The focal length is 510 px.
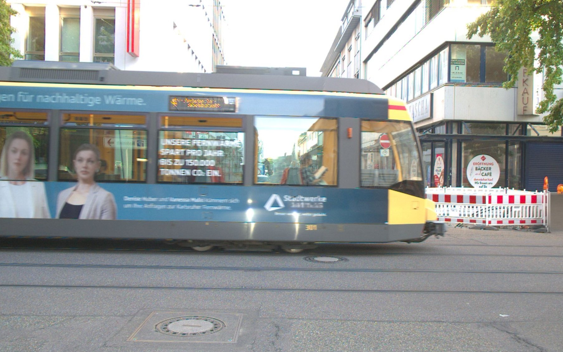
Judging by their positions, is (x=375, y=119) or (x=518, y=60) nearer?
(x=375, y=119)

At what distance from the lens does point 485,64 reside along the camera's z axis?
2471cm

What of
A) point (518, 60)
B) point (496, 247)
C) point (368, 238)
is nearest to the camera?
point (368, 238)

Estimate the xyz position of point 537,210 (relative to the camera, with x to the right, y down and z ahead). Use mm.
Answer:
(8318, 1061, 16348)

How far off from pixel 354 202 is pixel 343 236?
655 millimetres

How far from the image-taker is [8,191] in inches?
366

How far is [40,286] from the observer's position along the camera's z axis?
6714 mm

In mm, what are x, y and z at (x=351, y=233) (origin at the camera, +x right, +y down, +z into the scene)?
(1317, 1023, 9509)

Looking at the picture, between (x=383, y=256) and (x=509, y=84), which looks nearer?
(x=383, y=256)

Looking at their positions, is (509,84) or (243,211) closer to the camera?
(243,211)

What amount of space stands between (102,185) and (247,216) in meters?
2.72

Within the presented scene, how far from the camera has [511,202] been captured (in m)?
15.9

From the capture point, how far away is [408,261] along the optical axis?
9.11 m

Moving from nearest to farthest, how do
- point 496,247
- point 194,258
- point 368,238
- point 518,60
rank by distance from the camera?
point 194,258
point 368,238
point 496,247
point 518,60

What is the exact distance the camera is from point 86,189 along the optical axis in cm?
935

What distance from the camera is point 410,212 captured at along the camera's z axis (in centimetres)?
976

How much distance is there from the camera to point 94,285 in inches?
272

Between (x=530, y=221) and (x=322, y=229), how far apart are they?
9.74 meters

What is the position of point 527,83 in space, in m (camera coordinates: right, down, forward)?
(9.96, -3.55, 20.31)

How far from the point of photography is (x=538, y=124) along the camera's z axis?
21.0m

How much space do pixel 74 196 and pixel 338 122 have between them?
231 inches

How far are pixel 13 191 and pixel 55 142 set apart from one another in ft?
3.64

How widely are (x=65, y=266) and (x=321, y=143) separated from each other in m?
5.96
